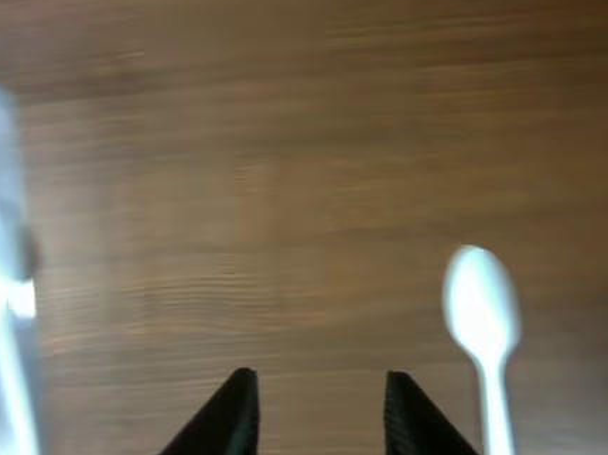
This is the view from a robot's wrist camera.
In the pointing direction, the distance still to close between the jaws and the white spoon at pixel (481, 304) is 14.5cm.
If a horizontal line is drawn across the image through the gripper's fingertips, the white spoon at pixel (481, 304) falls above it.
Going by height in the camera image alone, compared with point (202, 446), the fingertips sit higher.
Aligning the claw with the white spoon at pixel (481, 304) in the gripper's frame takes 8.9cm to the right and 7.8cm down.
